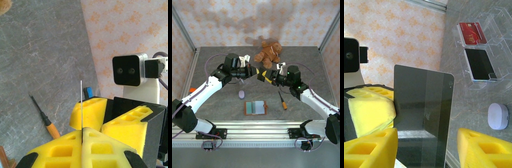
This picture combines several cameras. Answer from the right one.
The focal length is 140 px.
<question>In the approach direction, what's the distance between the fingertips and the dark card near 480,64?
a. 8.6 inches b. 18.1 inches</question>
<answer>a.</answer>
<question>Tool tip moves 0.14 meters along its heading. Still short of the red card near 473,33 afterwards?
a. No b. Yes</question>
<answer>b.</answer>
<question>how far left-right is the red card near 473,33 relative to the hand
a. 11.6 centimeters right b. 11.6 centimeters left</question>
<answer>a.</answer>
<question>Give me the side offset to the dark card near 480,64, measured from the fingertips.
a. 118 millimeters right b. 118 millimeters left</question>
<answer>a.</answer>
